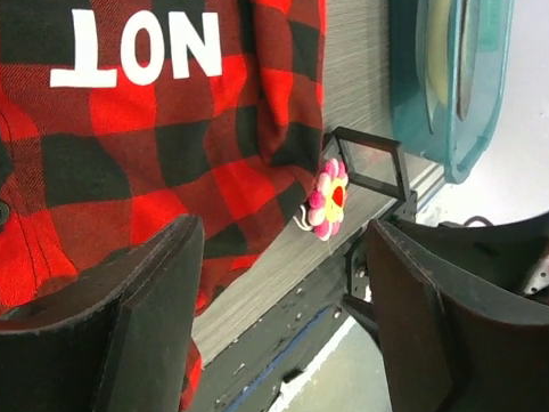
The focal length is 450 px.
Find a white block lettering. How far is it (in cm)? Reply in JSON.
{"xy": [83, 75], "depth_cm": 21.1}
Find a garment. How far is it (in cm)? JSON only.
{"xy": [126, 59], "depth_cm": 22.7}
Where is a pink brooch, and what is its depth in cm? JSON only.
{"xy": [321, 218], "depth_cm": 39.1}
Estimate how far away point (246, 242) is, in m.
0.299
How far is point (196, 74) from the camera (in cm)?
26.7
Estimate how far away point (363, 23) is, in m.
0.445
